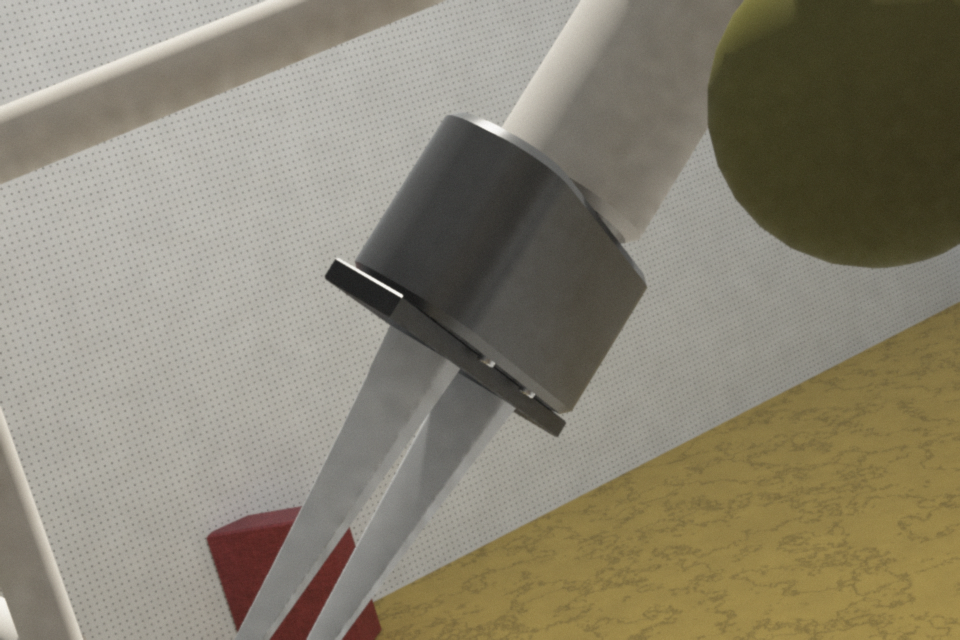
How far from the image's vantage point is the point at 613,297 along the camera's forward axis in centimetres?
42.6

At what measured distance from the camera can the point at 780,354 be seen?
11.188ft

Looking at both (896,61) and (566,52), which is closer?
(896,61)

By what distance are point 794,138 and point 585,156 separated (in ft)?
0.416

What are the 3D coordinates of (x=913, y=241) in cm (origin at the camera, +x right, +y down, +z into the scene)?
(8.0, -1.5, 27.4)

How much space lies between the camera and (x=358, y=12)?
24.6 centimetres

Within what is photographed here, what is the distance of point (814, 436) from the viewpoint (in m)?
3.056

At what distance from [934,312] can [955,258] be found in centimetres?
15.7

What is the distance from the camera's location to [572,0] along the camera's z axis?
10.087 ft

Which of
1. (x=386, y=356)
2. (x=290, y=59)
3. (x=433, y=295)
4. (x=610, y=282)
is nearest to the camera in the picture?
(x=290, y=59)

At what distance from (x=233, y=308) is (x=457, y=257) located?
92.71 inches

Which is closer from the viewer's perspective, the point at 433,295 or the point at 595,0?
the point at 433,295

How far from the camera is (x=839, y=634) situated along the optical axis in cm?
217.6

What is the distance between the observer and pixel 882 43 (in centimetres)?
25.9

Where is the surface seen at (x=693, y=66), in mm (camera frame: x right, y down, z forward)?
(57, -68, 395)

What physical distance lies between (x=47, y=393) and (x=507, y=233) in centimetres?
225.8

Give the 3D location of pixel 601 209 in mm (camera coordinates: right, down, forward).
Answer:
(32, -29, 393)

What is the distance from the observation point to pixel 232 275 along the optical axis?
105.09 inches

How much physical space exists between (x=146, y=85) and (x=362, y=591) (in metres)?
0.218

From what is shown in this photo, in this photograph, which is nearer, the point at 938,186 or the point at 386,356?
the point at 938,186

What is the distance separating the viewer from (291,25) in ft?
0.793

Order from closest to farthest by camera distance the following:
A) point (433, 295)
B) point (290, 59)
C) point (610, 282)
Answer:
point (290, 59) < point (433, 295) < point (610, 282)
